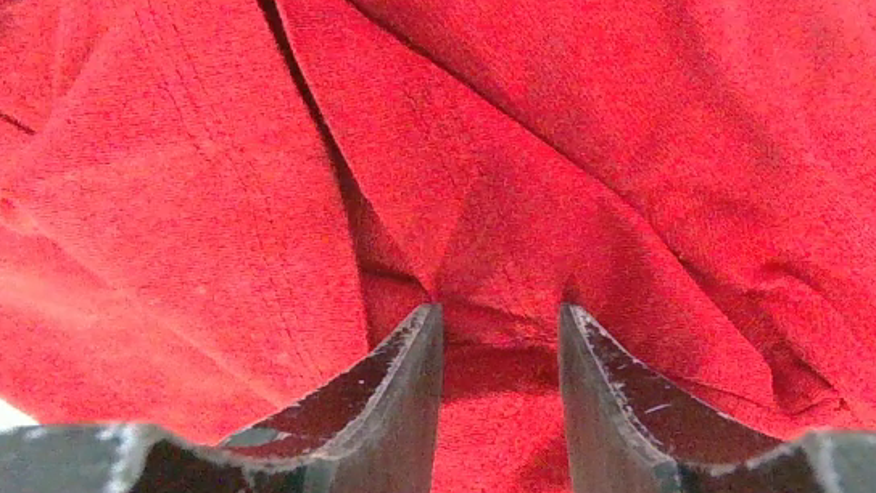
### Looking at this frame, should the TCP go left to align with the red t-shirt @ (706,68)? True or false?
False.

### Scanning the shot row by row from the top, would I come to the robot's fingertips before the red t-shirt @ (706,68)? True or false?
False.

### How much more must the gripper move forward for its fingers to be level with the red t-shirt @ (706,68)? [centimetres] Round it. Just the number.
3

